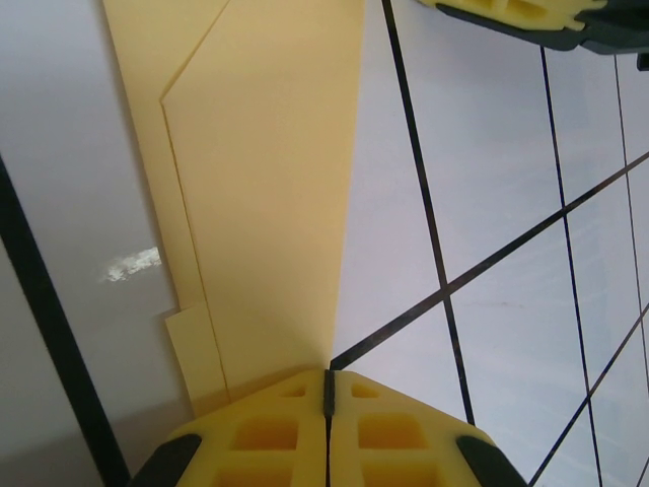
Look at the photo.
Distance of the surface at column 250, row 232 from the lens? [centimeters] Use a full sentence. Along the camera's viewing axis, the surface at column 250, row 232 is 9 centimeters out.
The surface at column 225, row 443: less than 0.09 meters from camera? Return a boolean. true
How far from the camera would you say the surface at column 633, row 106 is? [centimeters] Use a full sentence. Measured from the camera, the surface at column 633, row 106 is 25 centimeters away.
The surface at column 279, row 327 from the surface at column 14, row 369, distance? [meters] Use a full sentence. A straight line from the surface at column 279, row 327 to the surface at column 14, row 369 would be 0.05 meters long.
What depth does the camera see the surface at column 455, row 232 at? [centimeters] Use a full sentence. From the viewpoint of this photo, the surface at column 455, row 232 is 13 centimeters away.
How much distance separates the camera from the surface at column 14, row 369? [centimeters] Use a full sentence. The distance between the lens and the surface at column 14, row 369 is 6 centimeters.
